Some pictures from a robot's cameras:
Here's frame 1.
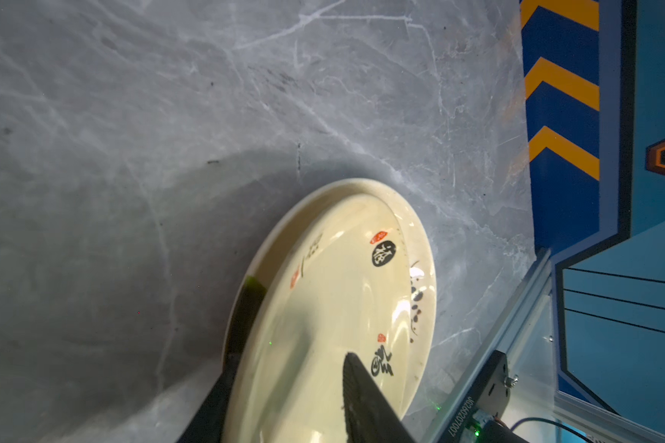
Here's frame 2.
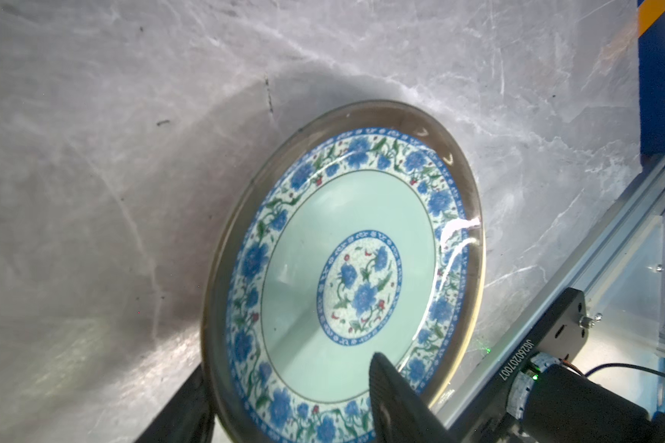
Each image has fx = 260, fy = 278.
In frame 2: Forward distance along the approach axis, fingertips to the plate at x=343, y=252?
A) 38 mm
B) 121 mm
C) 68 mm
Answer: A
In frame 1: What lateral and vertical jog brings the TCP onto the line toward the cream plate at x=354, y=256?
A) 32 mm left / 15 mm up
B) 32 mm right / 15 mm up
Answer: B
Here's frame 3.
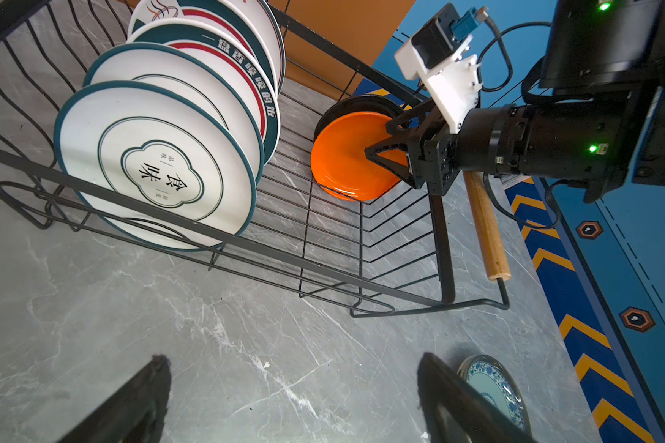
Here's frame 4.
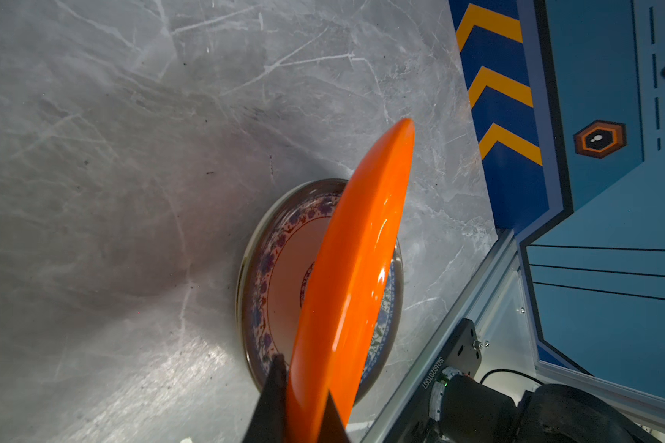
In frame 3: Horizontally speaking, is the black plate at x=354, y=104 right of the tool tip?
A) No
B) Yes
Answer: B
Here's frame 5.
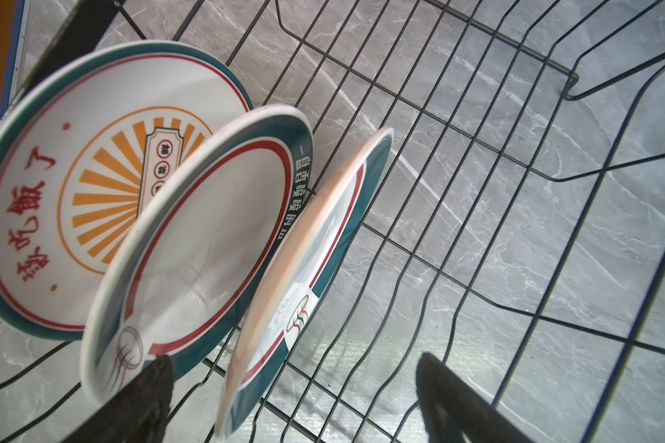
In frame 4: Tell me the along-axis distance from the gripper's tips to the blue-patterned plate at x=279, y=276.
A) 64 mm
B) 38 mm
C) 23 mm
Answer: A
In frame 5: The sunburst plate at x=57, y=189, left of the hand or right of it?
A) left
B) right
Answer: A
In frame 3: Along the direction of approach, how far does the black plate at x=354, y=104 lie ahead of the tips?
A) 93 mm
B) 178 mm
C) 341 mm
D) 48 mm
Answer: C
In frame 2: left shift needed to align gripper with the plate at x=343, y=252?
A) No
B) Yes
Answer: A
